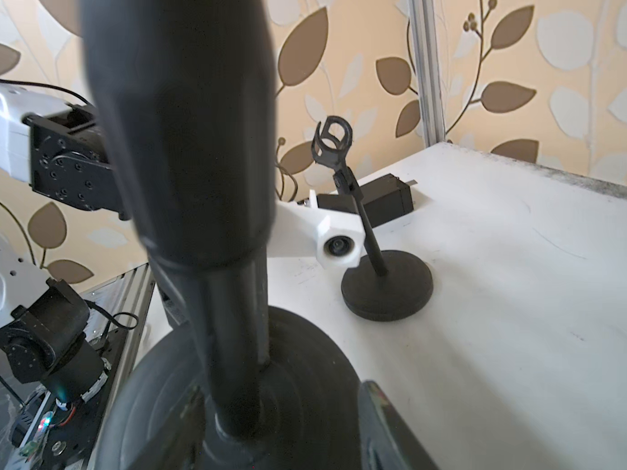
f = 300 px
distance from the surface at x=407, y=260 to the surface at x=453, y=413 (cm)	18.3
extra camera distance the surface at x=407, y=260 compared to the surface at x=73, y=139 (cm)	20.4
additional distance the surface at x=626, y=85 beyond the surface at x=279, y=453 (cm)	30.2
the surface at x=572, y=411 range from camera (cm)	25.6
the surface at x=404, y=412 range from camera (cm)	28.3
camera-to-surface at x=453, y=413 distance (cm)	27.3
